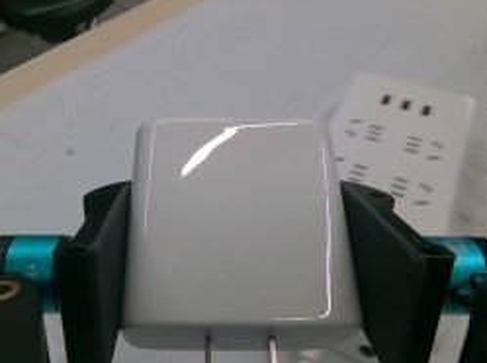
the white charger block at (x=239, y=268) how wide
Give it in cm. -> ~4.8 cm.
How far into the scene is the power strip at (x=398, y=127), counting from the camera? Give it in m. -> ~0.290 m.
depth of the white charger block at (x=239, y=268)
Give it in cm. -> ~9.0 cm.
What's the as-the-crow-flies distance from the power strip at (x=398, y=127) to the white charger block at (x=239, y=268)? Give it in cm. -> ~24.8 cm.
